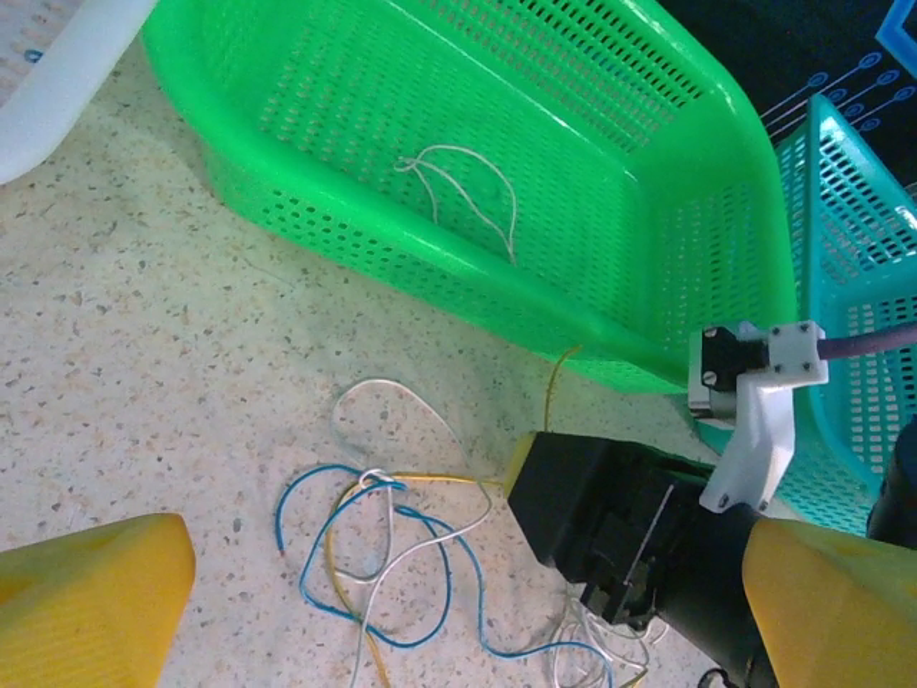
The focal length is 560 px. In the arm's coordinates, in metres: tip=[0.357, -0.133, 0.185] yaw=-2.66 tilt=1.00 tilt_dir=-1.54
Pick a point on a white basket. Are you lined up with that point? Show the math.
White basket: pixel (62, 46)
Spot straight below the gripper: (228, 558)
Offset right in the picture: about -0.086 m
Offset up in the picture: about 0.125 m
Picture right, in the arm's axes = (cos(yaw), sin(yaw)) = (cos(-2.66), sin(-2.66)) = (-0.886, -0.463)
Picture up, in the arm's axes = (-sin(yaw), cos(yaw)) = (0.463, -0.886)
Move = offset right * picture right + offset up * picture up = -0.086 * (-0.886, -0.463) + 0.125 * (0.463, -0.886) = (0.134, -0.071) m
Target = tip + move = (0.357, -0.133) + (0.134, -0.071) = (0.491, -0.204) m
Distance to move = sqrt(0.134^2 + (-0.071)^2) = 0.152 m
Lined up (within 0.02 m)? 0.152 >= 0.02, so no
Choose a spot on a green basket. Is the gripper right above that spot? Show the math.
Green basket: pixel (625, 139)
Spot straight below the gripper: (228, 558)
Offset right in the picture: about 0.243 m
Offset up in the picture: about 0.312 m
Picture right, in the arm's axes = (cos(yaw), sin(yaw)) = (cos(-2.66), sin(-2.66)) = (-0.886, -0.463)
Picture up, in the arm's axes = (-sin(yaw), cos(yaw)) = (0.463, -0.886)
Move = offset right * picture right + offset up * picture up = 0.243 * (-0.886, -0.463) + 0.312 * (0.463, -0.886) = (-0.071, -0.389) m
Target = tip + move = (0.357, -0.133) + (-0.071, -0.389) = (0.286, -0.522) m
Distance to move = sqrt((-0.071)^2 + (-0.389)^2) = 0.395 m
Lined up (within 0.02 m)? 0.395 >= 0.02, so no
